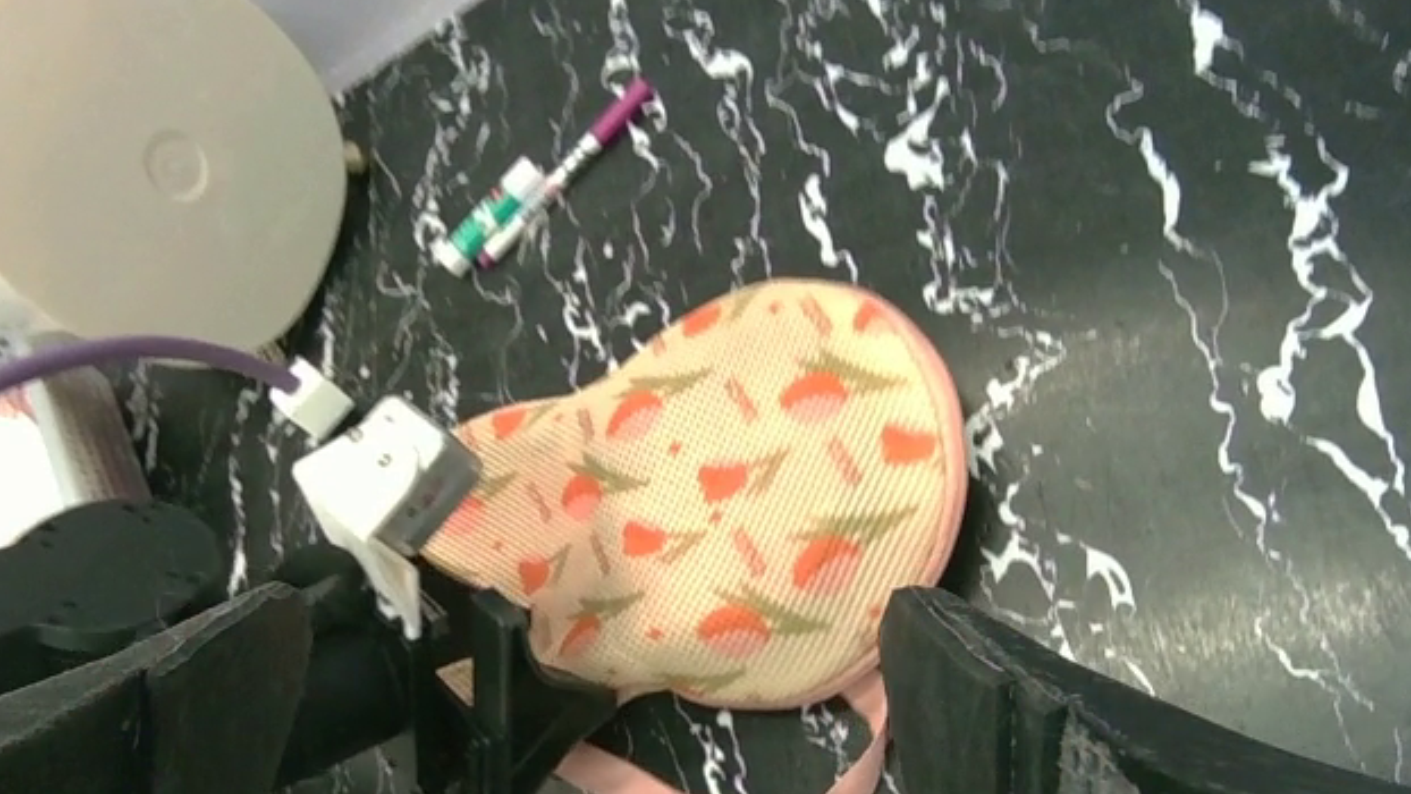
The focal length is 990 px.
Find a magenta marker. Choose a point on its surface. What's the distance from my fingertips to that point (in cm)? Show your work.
Where the fingertips would meet: pixel (591, 604), depth ≈ 14.9 cm
Magenta marker: pixel (620, 112), depth ≈ 56.4 cm
Forward = object depth - fingertip depth = 56.4 - 14.9 = 41.5 cm
Right of the fingertips ≈ -0.6 cm
Down from the fingertips ≈ -23.5 cm
Straight-line distance = sqrt(forward^2 + right^2 + down^2) = sqrt(41.5^2 + (-0.6)^2 + (-23.5)^2) = 47.7 cm
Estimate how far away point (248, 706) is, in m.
0.124
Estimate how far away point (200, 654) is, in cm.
11.0
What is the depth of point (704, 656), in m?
0.401
